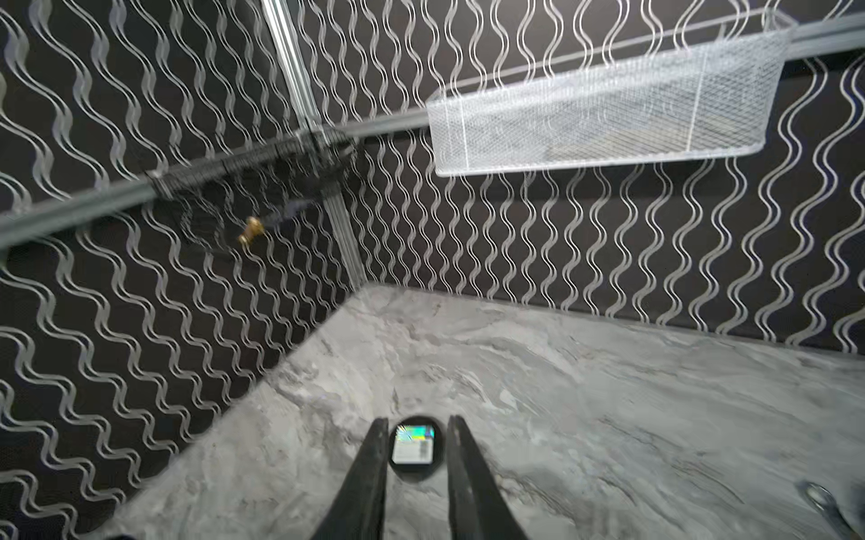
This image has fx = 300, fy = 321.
gap between jaw tips and the black round tin near <415, 444>?
0.379 m
